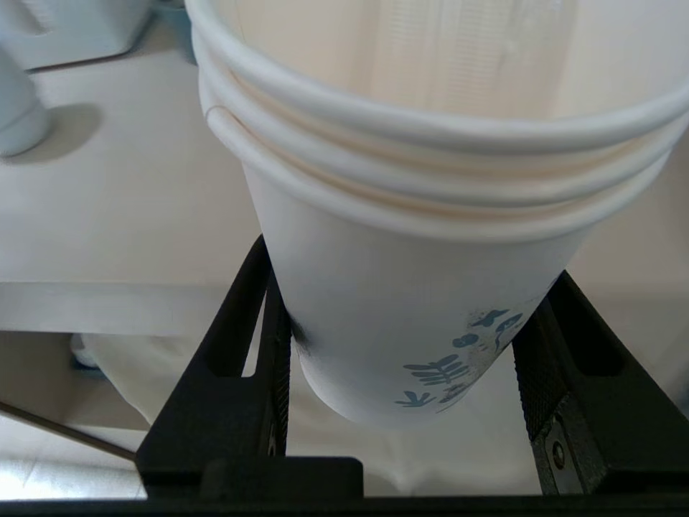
range the surface at 150,235 to the surface at 311,306 (millimeters): 258
the surface at 308,314 camera depth (millimeters): 101
viewer distance to the surface at 79,92 (millimeters): 456
farther object (the surface at 24,413 | the surface at 311,306): surface at 24,413
the surface at 9,60 depth (from camera) (millimeters): 376
the surface at 150,235 distance from lens (millimeters): 321
range to the surface at 128,297 (millimeters): 327
